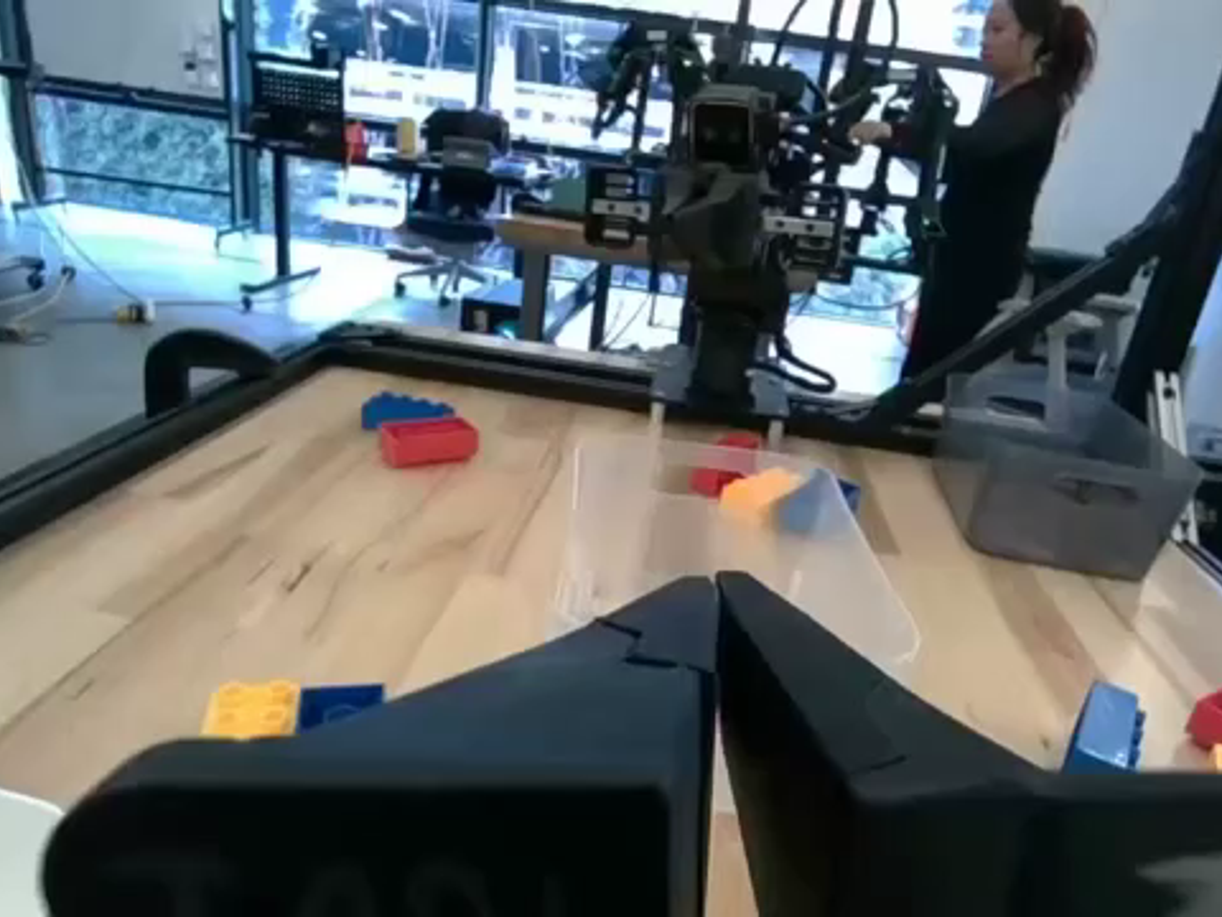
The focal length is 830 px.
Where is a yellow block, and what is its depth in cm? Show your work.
Location: (250, 711)
Edge pixels: (207, 709), (296, 709)
Apparent size = 296 - 207 = 89 px
Real size ≈ 3.3 cm
Depth = focal length × real size / apparent size = 830 × 3.3 / 89 = 30.8 cm
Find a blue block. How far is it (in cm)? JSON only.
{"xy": [1103, 750], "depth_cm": 35.6}
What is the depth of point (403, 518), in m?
0.51
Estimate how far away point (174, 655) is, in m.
0.36
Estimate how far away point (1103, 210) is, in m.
3.88
